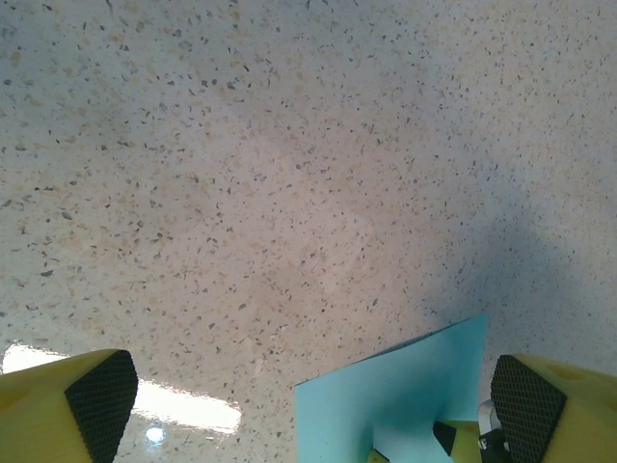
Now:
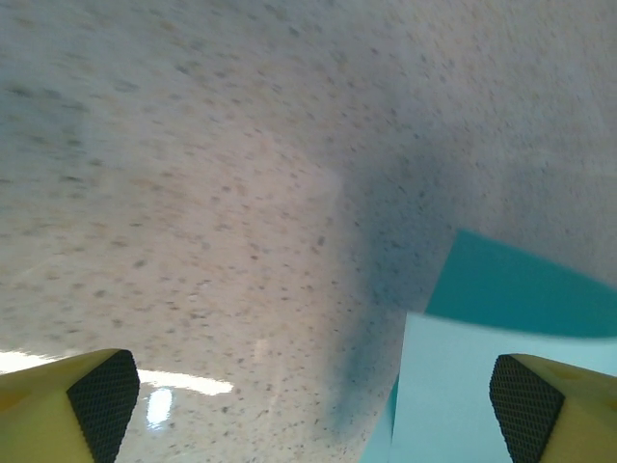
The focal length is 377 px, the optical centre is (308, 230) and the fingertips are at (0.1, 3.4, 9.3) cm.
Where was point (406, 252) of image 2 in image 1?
[441, 318]
